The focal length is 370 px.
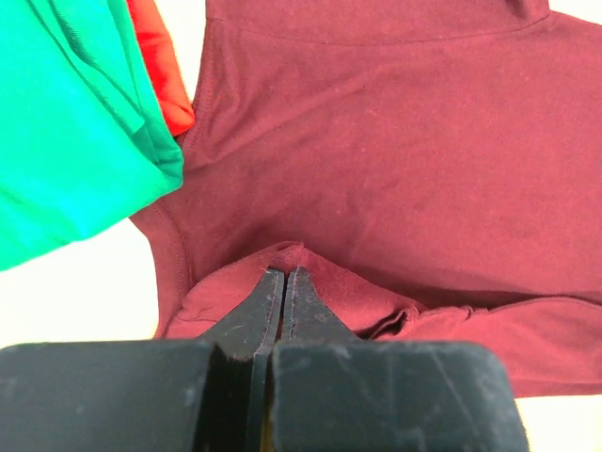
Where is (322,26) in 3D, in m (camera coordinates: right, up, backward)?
(0.012, 0.128, -0.228)

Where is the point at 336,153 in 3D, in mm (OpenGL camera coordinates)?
(23, 54, -258)

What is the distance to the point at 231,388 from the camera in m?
0.049

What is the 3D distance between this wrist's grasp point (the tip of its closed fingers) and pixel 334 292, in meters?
0.113

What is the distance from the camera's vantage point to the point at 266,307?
0.097m

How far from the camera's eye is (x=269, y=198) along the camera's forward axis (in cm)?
26.2

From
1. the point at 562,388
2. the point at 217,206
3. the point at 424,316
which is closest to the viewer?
the point at 217,206

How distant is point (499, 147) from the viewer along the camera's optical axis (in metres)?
0.274

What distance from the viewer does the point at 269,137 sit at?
0.247 metres

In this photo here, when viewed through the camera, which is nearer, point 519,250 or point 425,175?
point 425,175

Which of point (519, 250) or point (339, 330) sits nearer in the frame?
point (339, 330)

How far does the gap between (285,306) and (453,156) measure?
220 mm

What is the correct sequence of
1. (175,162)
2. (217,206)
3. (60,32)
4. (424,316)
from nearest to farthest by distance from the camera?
(60,32) → (175,162) → (217,206) → (424,316)

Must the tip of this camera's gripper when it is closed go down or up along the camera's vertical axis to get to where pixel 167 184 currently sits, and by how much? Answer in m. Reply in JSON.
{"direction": "up", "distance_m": 0.042}

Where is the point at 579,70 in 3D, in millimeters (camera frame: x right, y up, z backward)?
(199, 116, -262)

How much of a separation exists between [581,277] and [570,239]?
0.148ft

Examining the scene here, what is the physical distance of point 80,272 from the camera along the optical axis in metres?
0.262

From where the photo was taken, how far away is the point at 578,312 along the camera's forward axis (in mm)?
331

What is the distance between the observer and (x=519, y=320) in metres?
0.323

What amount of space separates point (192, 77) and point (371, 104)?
0.386ft

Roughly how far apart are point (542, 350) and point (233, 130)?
334 mm

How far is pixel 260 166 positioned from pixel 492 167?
0.578ft

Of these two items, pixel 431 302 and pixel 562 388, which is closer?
pixel 431 302

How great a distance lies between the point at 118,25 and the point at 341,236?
0.190 metres

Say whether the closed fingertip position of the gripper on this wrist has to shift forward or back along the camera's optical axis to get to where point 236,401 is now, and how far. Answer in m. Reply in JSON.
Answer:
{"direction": "back", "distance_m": 0.096}

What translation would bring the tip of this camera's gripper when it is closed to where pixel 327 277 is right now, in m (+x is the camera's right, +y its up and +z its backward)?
(0.023, -0.016, -0.108)

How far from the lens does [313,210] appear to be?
0.889ft
